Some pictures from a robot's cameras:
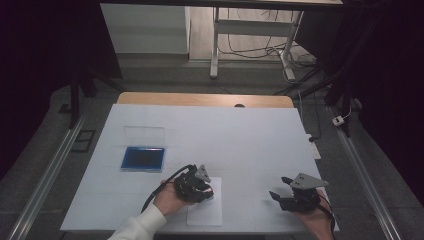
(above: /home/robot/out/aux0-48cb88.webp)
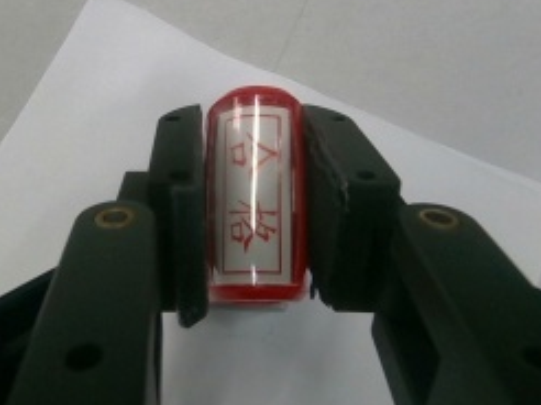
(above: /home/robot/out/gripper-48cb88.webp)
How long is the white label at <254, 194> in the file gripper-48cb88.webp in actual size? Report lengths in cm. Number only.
3.9
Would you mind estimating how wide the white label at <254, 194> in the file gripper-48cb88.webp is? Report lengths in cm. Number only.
1.6
